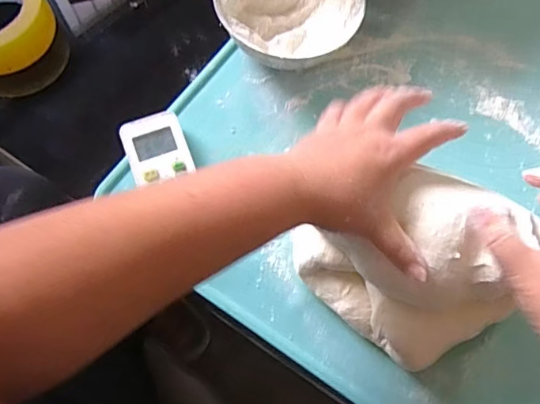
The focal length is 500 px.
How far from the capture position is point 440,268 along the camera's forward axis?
0.337 metres

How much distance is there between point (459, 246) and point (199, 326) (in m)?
0.552

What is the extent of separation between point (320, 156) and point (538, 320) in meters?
0.161

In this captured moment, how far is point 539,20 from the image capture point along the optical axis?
544 mm

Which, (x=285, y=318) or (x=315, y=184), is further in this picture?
(x=285, y=318)

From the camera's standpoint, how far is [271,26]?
0.512m

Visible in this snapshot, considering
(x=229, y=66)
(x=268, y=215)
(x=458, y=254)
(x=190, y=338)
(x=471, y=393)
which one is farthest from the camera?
(x=190, y=338)

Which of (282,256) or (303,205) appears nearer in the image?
(303,205)

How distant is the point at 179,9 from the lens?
55.2cm

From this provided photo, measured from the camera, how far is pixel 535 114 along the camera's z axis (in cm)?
50.6

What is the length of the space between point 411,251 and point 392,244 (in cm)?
1.4

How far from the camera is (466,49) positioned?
0.530 m

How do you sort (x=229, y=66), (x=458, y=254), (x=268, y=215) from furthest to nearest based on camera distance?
(x=229, y=66), (x=458, y=254), (x=268, y=215)

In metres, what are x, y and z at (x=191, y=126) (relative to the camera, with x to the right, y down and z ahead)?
(-0.076, -0.074, 0.490)

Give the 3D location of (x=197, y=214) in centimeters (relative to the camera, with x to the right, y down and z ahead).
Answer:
(-4.0, 0.7, 27.8)

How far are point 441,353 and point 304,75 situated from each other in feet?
0.968

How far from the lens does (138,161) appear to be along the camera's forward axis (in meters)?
0.457

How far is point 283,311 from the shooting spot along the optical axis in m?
0.434

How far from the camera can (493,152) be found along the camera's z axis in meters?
0.490

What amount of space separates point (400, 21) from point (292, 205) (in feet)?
1.126

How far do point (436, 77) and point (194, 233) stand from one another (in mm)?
358

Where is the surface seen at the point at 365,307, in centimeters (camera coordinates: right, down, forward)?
(7.9, 8.6, 40.7)
